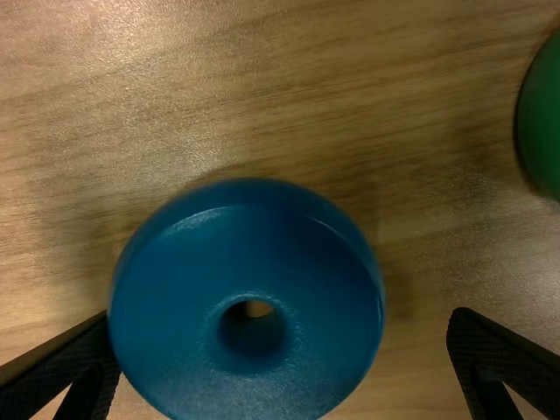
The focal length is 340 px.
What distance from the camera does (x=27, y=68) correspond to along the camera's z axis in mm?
74

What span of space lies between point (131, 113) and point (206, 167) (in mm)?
21

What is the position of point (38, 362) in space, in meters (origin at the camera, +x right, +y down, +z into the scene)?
(-0.045, 0.028, 0.062)

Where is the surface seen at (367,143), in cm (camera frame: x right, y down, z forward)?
(2.1, -1.6, 8.5)

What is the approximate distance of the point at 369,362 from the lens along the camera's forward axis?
8.1cm

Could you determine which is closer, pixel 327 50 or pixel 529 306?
pixel 327 50

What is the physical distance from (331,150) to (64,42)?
0.210 feet

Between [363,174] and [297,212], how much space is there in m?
0.026

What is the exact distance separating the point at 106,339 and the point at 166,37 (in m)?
0.068

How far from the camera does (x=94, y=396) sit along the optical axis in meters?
0.069

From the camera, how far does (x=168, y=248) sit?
0.229ft

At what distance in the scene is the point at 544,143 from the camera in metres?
0.080

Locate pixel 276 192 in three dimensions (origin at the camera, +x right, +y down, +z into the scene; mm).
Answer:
(-2, -3, 73)

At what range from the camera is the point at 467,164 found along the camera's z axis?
0.089 meters

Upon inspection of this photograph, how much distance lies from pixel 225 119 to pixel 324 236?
0.118 feet

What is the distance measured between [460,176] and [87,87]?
9.4 centimetres

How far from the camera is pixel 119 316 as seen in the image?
73 mm

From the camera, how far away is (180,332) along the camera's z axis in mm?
75

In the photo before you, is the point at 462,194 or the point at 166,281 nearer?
the point at 166,281

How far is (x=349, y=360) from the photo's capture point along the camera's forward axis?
0.262 ft

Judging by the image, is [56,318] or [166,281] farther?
[56,318]
